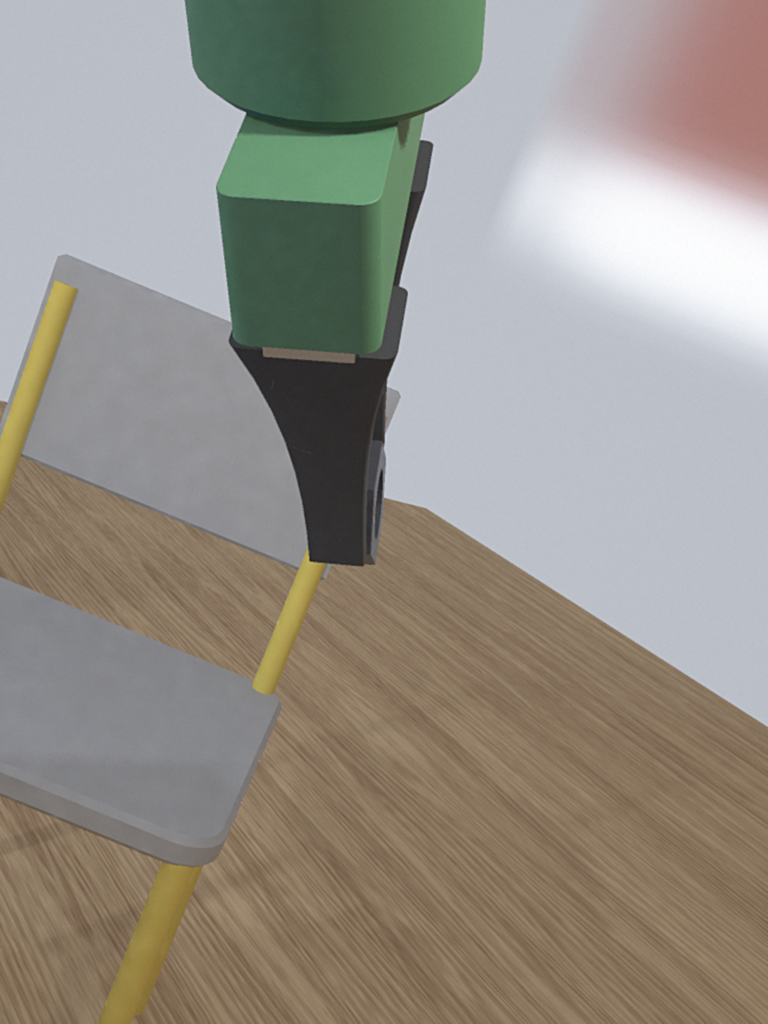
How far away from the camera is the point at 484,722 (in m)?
3.024

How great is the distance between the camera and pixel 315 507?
284 mm

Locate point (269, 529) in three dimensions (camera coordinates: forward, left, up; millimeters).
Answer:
(1324, 134, -20)

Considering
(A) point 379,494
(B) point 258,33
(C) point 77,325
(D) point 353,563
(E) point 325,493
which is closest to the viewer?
(B) point 258,33

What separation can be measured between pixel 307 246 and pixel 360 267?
0.010 m

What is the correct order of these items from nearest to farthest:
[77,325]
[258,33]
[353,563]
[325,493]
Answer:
[258,33]
[325,493]
[353,563]
[77,325]

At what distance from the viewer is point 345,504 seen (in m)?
0.281

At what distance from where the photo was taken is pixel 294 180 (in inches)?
7.81

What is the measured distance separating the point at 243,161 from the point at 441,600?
3.942 meters

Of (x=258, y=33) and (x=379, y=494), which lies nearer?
(x=258, y=33)

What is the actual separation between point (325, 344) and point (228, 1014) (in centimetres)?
147.5

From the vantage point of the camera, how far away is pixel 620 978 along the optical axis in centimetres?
200.4

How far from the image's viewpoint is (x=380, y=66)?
0.201m

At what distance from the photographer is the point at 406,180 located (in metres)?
0.244

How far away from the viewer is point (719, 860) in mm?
2740

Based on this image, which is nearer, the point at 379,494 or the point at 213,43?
the point at 213,43

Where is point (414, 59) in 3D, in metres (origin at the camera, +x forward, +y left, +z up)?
(0.203, -0.005, 0.081)

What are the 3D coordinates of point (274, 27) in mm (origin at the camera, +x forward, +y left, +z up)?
(196, 19, 84)

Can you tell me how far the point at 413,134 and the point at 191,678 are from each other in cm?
111.0

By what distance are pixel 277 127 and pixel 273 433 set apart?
43.24 inches

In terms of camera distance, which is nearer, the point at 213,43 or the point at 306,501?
the point at 213,43

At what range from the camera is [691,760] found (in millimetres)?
3445
